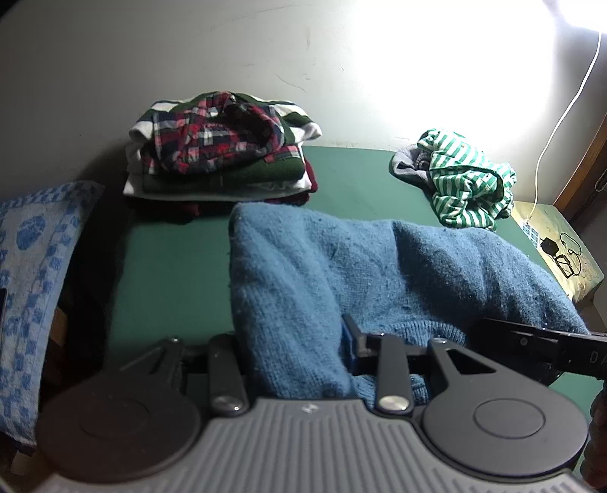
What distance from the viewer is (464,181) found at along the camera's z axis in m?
0.439

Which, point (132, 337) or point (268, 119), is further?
point (268, 119)

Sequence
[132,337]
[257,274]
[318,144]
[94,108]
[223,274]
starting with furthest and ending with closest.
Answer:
[318,144]
[94,108]
[223,274]
[132,337]
[257,274]

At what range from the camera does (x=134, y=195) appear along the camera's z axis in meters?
0.315

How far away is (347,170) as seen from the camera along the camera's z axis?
533 mm

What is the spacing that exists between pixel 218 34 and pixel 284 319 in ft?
1.599

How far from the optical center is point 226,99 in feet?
1.255

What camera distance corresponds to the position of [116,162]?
47.2cm

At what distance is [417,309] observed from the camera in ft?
0.546

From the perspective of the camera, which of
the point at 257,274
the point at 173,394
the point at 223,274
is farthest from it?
the point at 223,274

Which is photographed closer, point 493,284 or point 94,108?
point 493,284

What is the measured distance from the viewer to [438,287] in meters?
0.164

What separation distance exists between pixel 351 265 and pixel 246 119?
295 millimetres

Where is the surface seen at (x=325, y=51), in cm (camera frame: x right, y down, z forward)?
(3.7, -36.1, 43.3)

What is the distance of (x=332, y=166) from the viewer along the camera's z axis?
532 mm

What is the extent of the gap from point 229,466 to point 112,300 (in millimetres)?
318

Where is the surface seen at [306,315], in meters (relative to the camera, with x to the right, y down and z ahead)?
(0.001, 0.025, 0.102)

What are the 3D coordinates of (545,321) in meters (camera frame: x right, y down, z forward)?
(0.151, 0.046, 0.124)

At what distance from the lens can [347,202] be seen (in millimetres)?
462

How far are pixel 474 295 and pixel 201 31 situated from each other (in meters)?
0.520

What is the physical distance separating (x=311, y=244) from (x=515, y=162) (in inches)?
40.28

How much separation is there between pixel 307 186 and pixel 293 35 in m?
0.289

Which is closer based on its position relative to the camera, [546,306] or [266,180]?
[546,306]
